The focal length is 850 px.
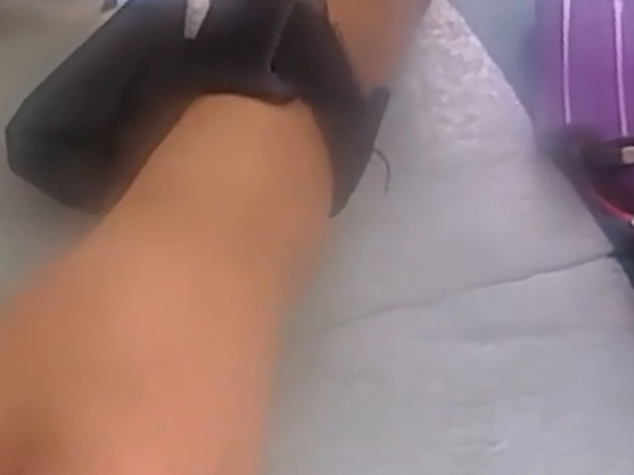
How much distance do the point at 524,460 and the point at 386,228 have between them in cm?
7.7

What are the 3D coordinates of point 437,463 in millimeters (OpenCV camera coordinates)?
(32, 61, 230)

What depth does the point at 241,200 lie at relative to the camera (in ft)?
0.643

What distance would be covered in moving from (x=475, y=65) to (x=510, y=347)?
10.5 cm

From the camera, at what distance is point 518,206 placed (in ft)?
0.910

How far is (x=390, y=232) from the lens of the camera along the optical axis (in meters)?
0.263

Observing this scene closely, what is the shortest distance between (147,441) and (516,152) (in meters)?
0.177

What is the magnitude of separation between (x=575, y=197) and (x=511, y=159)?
23 millimetres

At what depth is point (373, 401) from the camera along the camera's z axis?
0.765 feet

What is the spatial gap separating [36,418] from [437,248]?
0.146 metres

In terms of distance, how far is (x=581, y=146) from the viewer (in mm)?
290

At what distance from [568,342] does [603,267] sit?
3.1cm

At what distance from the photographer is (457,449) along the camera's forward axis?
23.3 cm

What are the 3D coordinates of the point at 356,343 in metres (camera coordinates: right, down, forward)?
(0.010, 0.030, 0.239)

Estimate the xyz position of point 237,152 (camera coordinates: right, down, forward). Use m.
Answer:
(-0.019, -0.019, 0.197)

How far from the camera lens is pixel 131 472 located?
14.6 cm

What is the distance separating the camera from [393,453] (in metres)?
0.227

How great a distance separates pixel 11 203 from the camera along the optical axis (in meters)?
0.248
